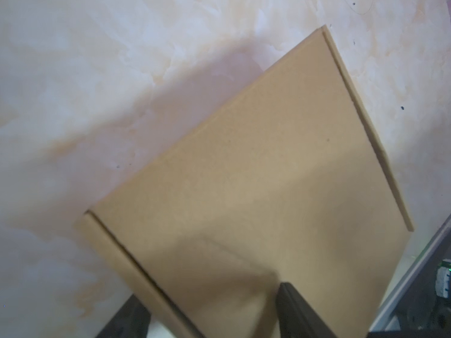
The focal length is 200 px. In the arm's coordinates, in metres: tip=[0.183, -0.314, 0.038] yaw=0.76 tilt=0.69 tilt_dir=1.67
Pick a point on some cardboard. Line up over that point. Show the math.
Cardboard: at (270, 201)
Spot straight below the gripper: (214, 293)
Error right in the image ~ 0.019 m
Error up in the image ~ 0.041 m
Image right, in the arm's axes = (cos(yaw), sin(yaw)) = (cos(0.76), sin(0.76)) = (0.725, 0.689)
Image up, in the arm's axes = (-sin(yaw), cos(yaw)) = (-0.689, 0.725)
Move = error right * image right + error up * image up = 0.019 * (0.725, 0.689) + 0.041 * (-0.689, 0.725) = (-0.014, 0.043) m
Target = tip + move = (0.183, -0.314) + (-0.014, 0.043) = (0.169, -0.271) m
Distance to move = sqrt((-0.014)**2 + 0.043**2) = 0.045 m
Lined up before the move (within 0.02 m)? 0.045 >= 0.02, so no
